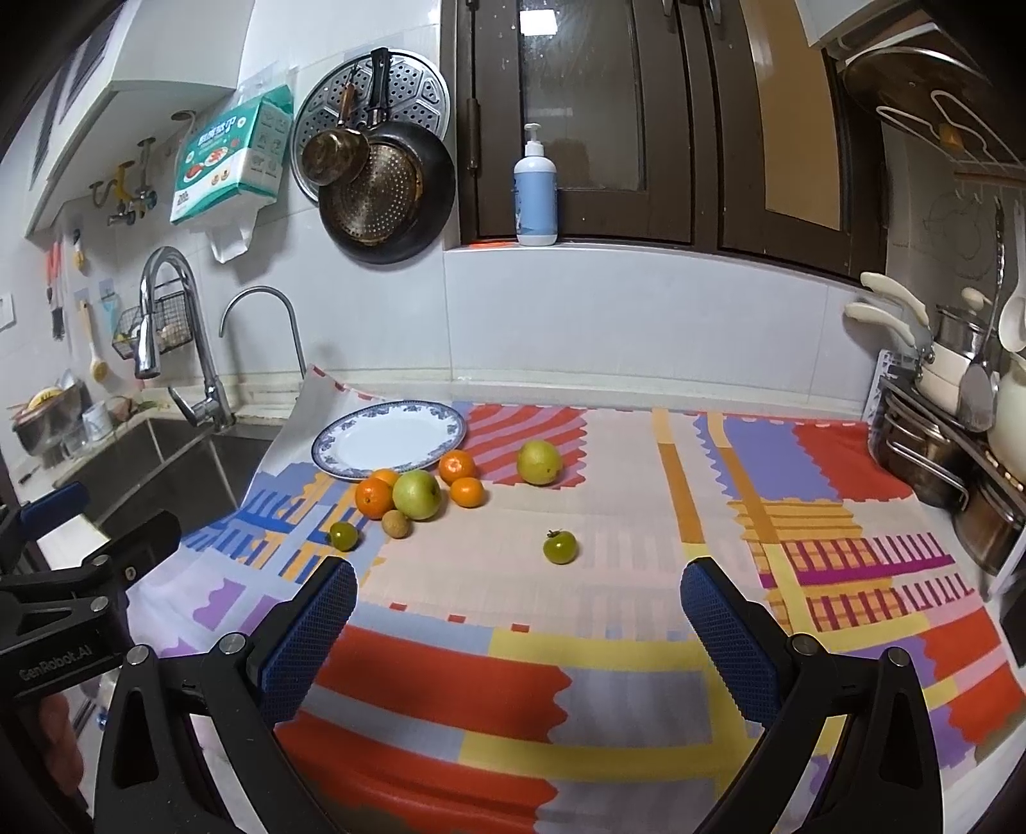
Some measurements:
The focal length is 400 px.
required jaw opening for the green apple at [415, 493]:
1.9 inches
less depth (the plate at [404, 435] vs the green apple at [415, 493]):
The green apple
